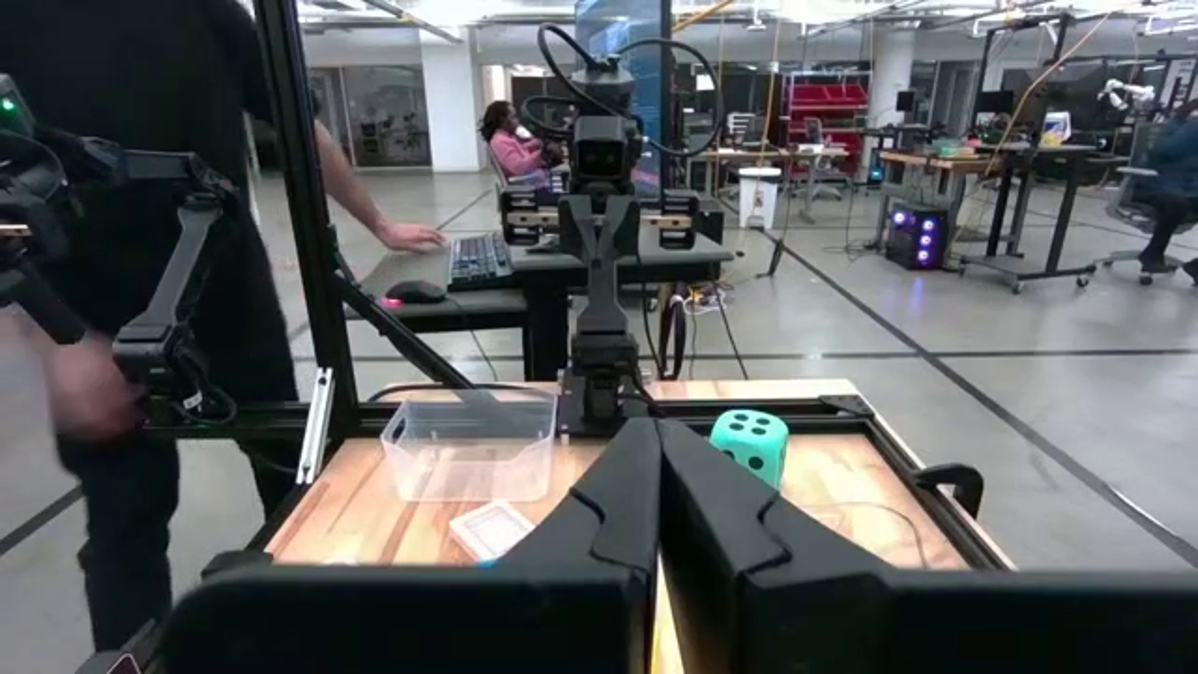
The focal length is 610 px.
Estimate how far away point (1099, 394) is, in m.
2.740
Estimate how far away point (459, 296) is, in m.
1.234
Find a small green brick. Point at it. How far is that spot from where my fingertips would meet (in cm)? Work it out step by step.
Where the fingertips would meet: at (659, 444), depth ≈ 10.9 cm
Small green brick: at (751, 433), depth ≈ 62.1 cm
Forward = object depth - fingertip depth = 62.1 - 10.9 = 51.2 cm
Right of the fingertips ≈ 14.4 cm
Down from the fingertips ≈ 7.6 cm
Total distance = √(forward² + right² + down²) = √(51.2² + 14.4² + 7.6²) = 53.7 cm
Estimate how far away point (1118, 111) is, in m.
4.128
